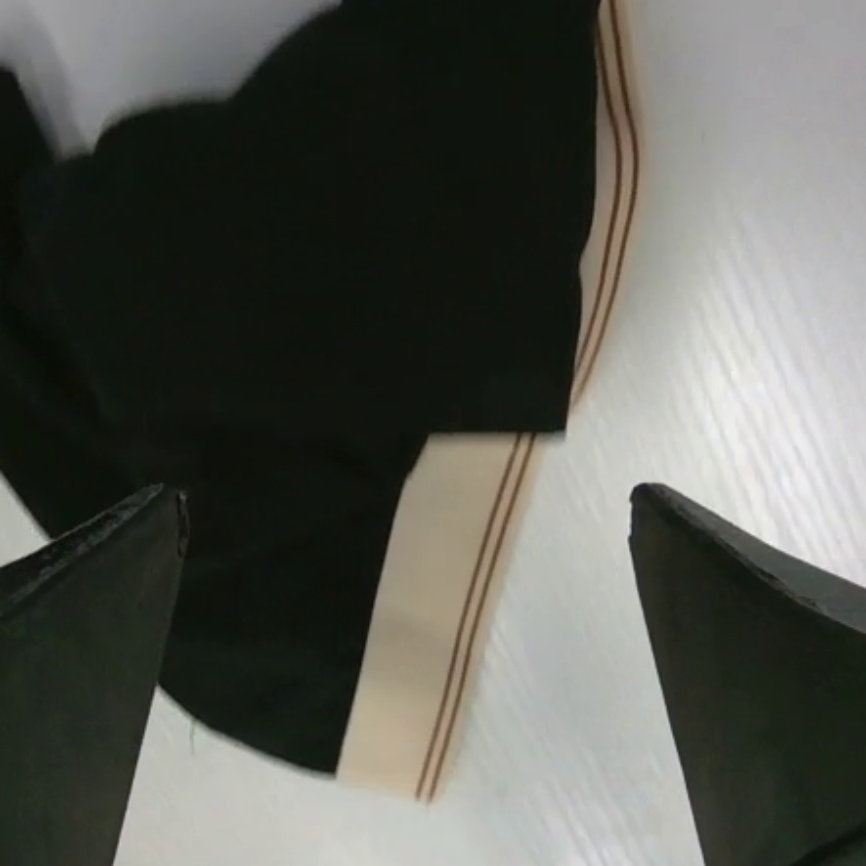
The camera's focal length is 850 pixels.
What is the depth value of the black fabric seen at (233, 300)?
19.0 cm

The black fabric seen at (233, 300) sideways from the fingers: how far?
3.8 cm left

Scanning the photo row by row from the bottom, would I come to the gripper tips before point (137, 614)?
no

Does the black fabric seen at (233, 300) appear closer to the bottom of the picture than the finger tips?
no

